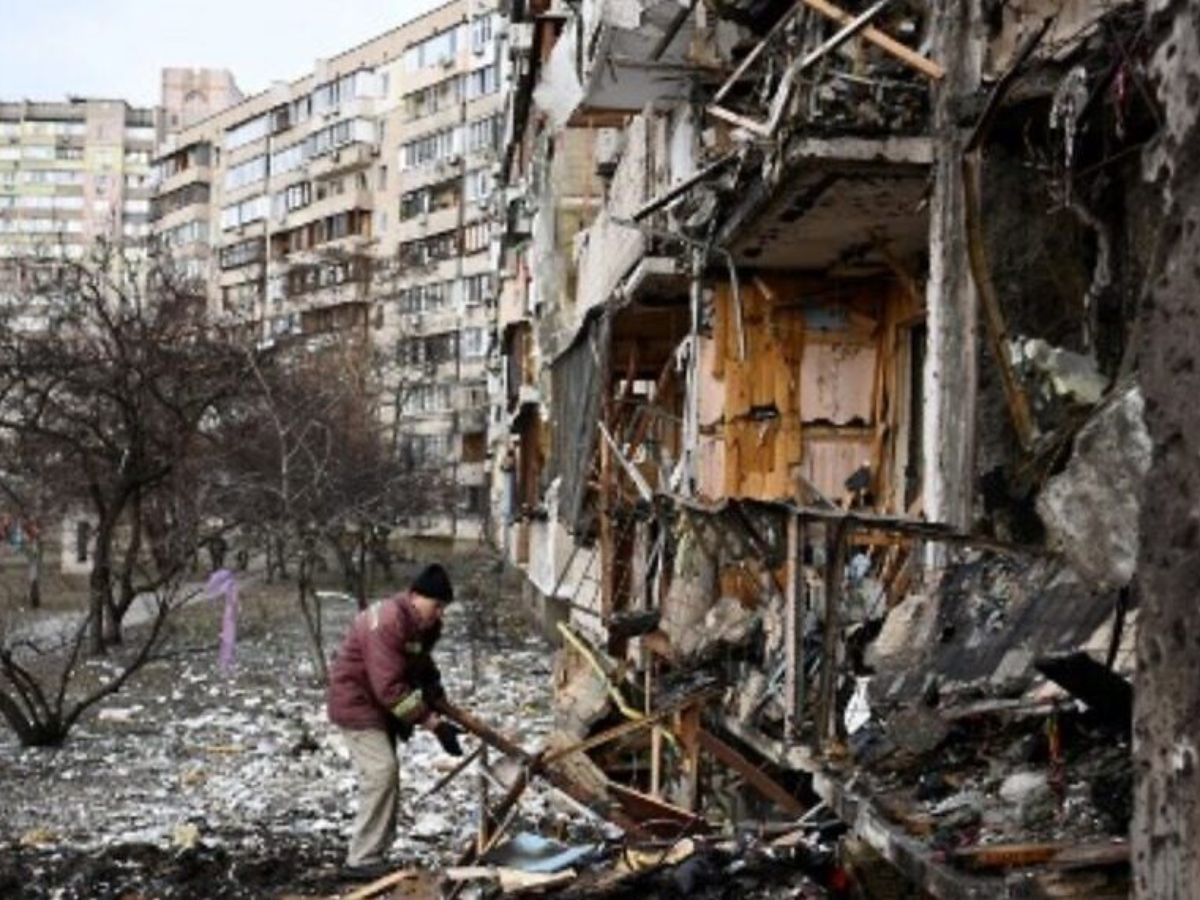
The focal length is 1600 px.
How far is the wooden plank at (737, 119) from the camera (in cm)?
862.5
